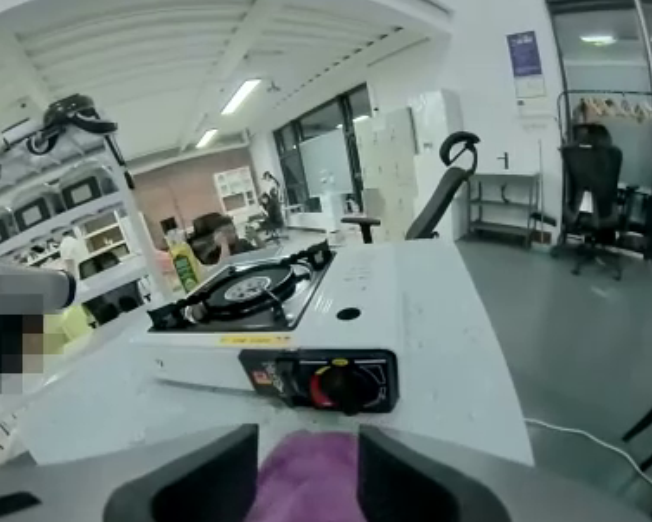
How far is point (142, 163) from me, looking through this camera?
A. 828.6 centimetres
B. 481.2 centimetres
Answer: B
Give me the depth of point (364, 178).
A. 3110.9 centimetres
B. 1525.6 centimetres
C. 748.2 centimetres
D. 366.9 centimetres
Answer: D
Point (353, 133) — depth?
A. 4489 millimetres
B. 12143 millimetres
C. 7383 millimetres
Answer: A
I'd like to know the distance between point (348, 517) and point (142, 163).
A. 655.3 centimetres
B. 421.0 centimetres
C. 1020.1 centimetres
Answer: A
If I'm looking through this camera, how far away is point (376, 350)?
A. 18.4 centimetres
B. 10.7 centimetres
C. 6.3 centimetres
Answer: A
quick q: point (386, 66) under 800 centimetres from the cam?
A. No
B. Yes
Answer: B
